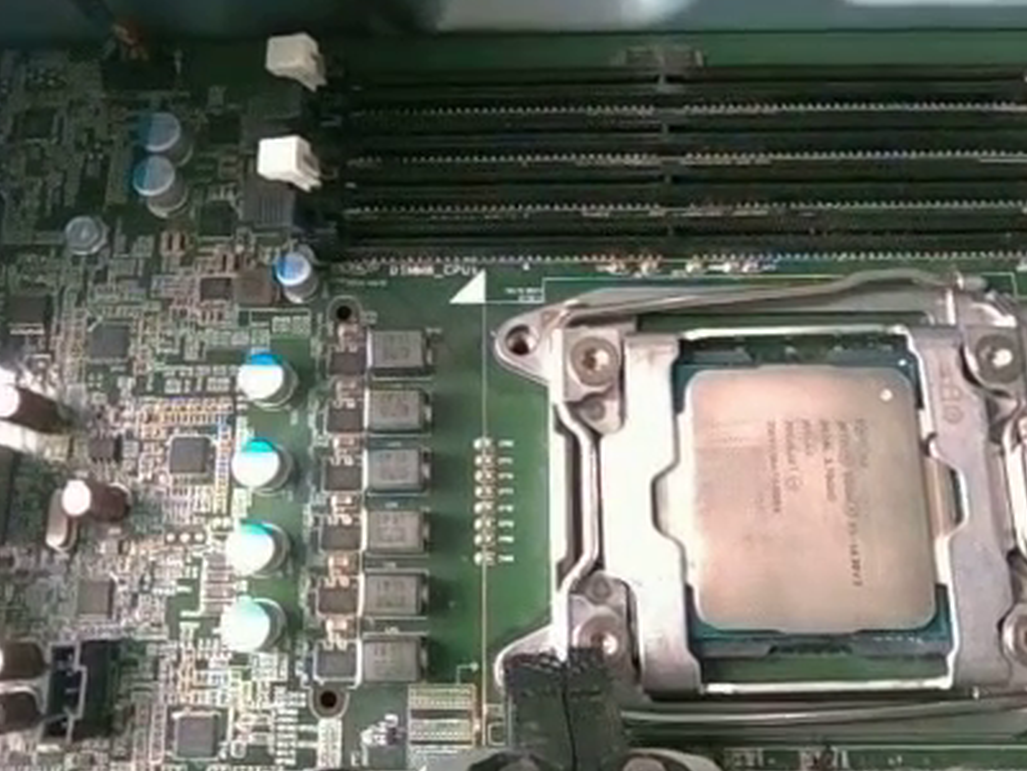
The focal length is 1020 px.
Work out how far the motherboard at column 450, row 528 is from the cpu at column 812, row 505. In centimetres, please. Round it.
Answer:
Approx. 6cm
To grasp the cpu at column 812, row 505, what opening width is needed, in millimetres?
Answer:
Approx. 45mm
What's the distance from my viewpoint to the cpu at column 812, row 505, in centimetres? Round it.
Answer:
Approx. 17cm
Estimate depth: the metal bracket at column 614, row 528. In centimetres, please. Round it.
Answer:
Approx. 17cm
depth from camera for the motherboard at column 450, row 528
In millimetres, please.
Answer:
Approx. 174mm
